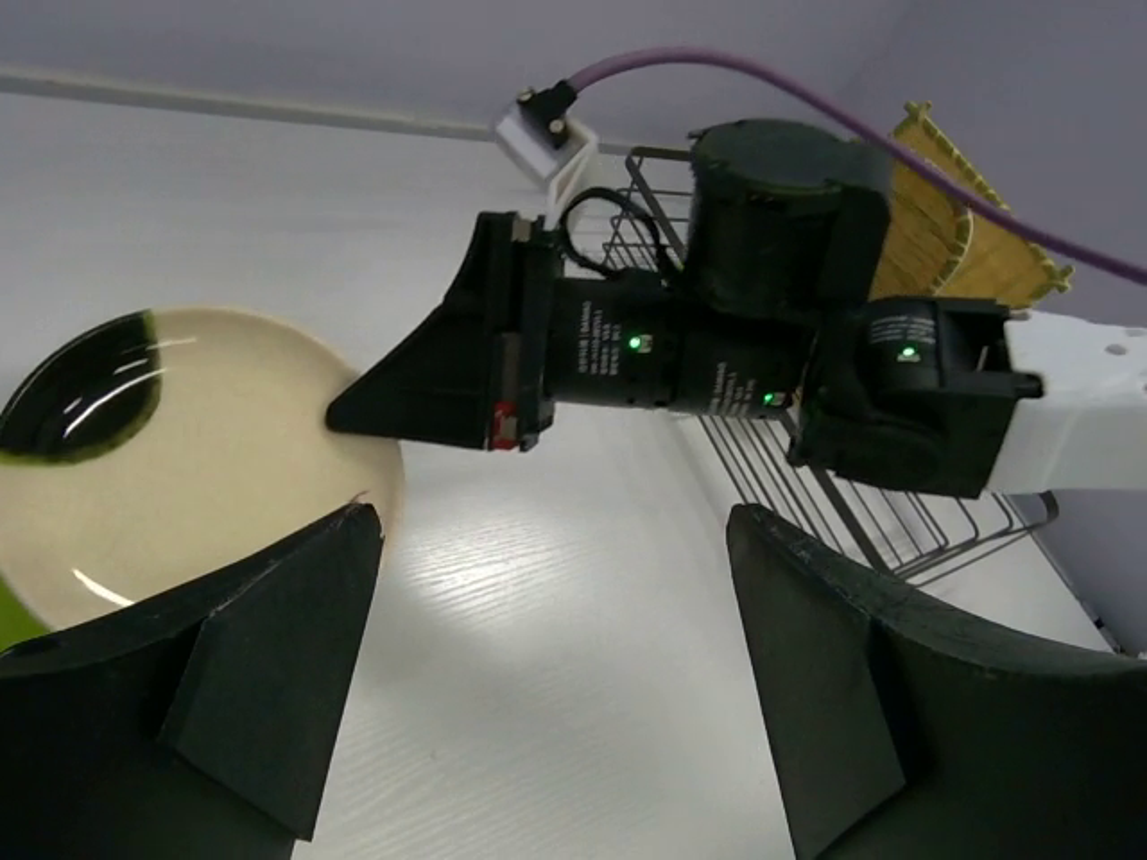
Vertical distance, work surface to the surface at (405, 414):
135 mm.
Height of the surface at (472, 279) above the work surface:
190 mm.
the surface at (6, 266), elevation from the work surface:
0 mm.
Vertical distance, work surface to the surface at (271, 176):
0 mm.
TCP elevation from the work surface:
259 mm.
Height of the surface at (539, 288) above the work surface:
209 mm.
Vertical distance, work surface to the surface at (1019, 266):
202 mm.
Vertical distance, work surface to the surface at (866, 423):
240 mm.
